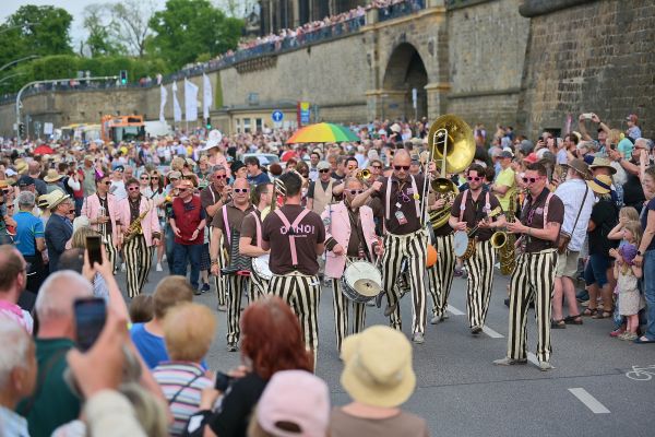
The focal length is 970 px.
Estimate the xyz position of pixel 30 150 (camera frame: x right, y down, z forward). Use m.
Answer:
(-12.86, -2.95, 41.97)

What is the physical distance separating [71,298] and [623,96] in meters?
19.5

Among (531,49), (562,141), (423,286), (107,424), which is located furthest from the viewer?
(531,49)

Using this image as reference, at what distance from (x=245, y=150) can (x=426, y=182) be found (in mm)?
26316

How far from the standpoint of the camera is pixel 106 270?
5.18m

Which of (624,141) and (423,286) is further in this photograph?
(624,141)

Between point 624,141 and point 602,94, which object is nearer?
point 624,141

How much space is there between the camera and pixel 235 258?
1028 centimetres

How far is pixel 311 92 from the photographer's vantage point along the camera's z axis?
54094 millimetres

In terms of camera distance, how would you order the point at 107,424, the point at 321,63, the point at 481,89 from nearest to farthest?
the point at 107,424 < the point at 481,89 < the point at 321,63

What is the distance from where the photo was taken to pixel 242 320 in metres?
4.59

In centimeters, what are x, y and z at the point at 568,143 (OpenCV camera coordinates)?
(409, -127, 1652)

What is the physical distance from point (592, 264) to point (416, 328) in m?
2.83

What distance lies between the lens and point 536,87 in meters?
26.7

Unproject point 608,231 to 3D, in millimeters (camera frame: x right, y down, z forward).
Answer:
(3356, 150, 11594)

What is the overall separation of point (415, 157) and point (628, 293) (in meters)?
6.61

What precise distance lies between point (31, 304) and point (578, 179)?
19.8 feet

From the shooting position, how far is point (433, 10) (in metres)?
36.0

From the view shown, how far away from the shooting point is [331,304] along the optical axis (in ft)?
41.8

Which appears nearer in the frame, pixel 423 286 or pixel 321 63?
pixel 423 286

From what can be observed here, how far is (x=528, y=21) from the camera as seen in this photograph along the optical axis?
29.4m

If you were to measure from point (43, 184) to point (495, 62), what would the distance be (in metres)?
18.6

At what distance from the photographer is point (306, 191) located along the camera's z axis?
1528 cm
